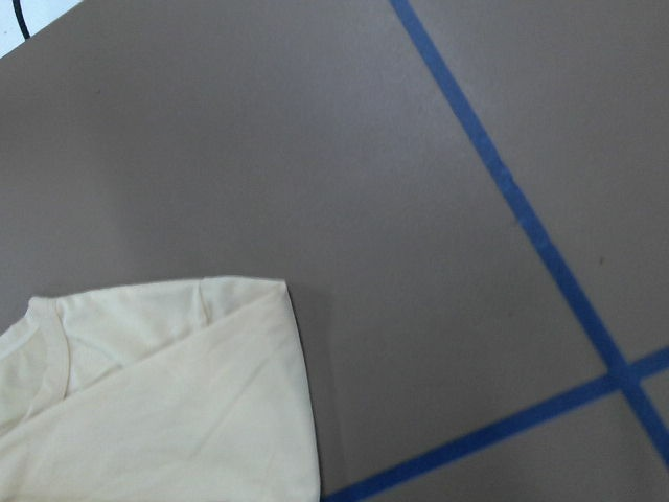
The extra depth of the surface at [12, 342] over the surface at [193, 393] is five centimetres.
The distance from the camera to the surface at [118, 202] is thirty-four centimetres.
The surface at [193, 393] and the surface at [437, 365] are fifteen centimetres apart.
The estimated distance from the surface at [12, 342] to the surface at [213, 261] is seventeen centimetres.
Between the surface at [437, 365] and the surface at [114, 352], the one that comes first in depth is the surface at [437, 365].
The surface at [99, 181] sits thirty-five centimetres from the camera.
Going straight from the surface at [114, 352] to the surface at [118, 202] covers ten centimetres.
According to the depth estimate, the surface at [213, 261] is thirty-two centimetres from the camera.
